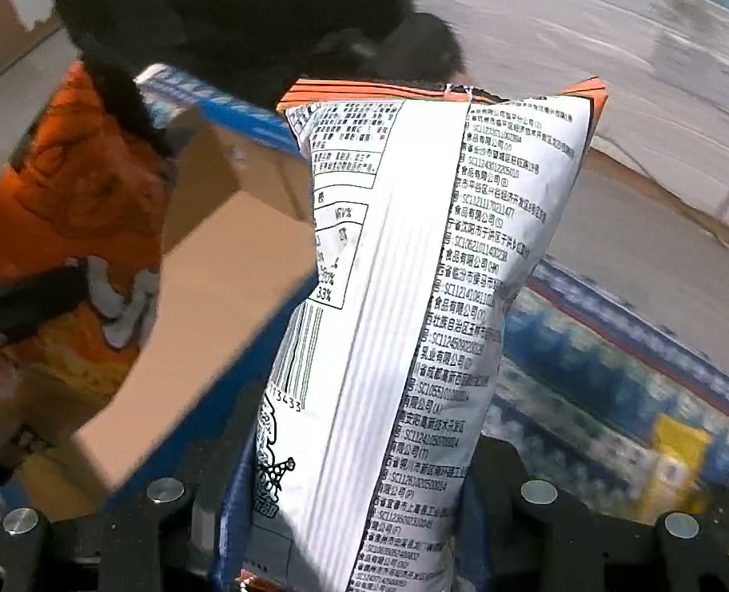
1. I want to know how far the cloth at (597, 399) is from the camera. Give it in millimeters.
Roughly 308 mm.
2. Camera distance of the yellow packet at (677, 454)? Give it in millimeters.
That's 257 mm.
3. If I drew a straight line from the box at (212, 303) to the yellow packet at (677, 454), how long would it be? Give it in millimeters.
The distance is about 373 mm.
